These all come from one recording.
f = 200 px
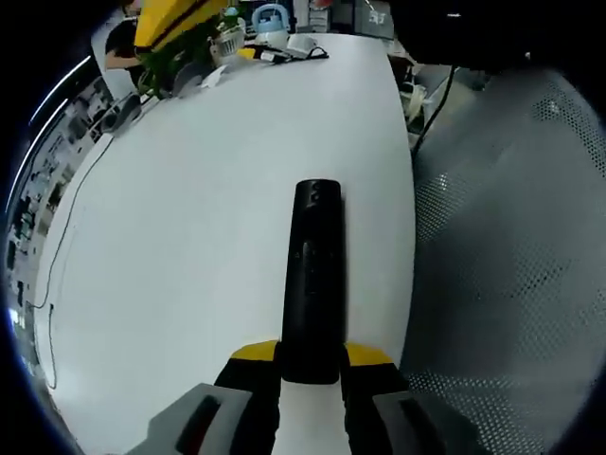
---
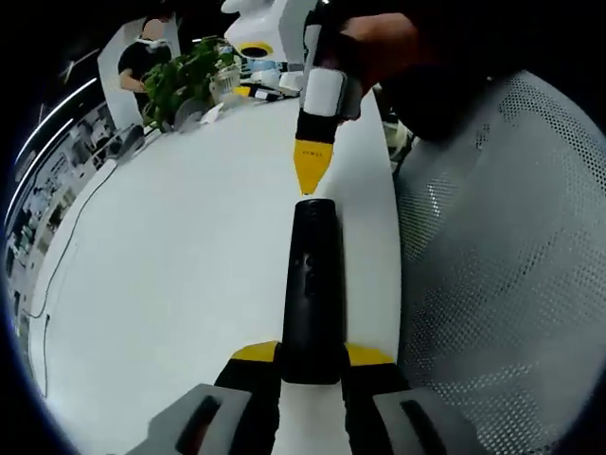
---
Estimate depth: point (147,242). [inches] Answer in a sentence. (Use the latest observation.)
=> Relative to the camera, point (147,242) sits at a depth of 7.1 inches.
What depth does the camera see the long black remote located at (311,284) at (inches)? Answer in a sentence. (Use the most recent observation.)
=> The distance from the camera to the long black remote located at (311,284) is 4.6 inches.
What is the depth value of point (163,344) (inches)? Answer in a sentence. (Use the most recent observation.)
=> The camera sees point (163,344) at a depth of 4.6 inches.
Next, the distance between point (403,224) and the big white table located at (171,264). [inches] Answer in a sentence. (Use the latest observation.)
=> The straight-line distance between point (403,224) and the big white table located at (171,264) is 9.1 inches.
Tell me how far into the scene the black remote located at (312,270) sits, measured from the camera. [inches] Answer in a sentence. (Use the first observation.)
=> The distance from the camera to the black remote located at (312,270) comes out to 4.5 inches.
